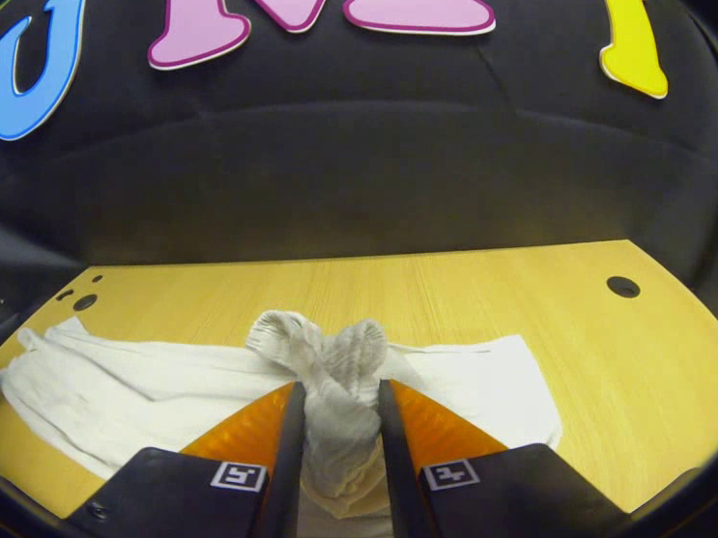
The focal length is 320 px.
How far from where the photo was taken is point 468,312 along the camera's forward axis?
33.3 centimetres

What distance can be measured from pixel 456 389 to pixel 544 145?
329mm

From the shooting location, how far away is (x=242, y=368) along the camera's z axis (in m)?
0.256

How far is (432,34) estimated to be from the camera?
22.0cm

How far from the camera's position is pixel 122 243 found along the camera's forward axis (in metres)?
0.420

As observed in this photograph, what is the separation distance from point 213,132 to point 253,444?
35.2cm

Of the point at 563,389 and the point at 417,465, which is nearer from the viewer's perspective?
the point at 417,465

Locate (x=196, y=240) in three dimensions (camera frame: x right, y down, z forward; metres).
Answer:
(-0.243, -0.047, 0.417)

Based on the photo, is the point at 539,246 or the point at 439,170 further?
the point at 539,246

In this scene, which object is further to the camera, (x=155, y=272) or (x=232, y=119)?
(x=155, y=272)

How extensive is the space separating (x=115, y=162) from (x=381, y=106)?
0.367 m

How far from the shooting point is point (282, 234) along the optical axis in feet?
1.351

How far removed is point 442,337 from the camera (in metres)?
0.306

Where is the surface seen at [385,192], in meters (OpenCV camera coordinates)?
(0.033, -0.105, 0.364)

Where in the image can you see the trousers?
[125,398]

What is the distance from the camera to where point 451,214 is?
1.271 ft

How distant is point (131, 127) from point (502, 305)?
0.526 m

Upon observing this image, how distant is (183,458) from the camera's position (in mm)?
64
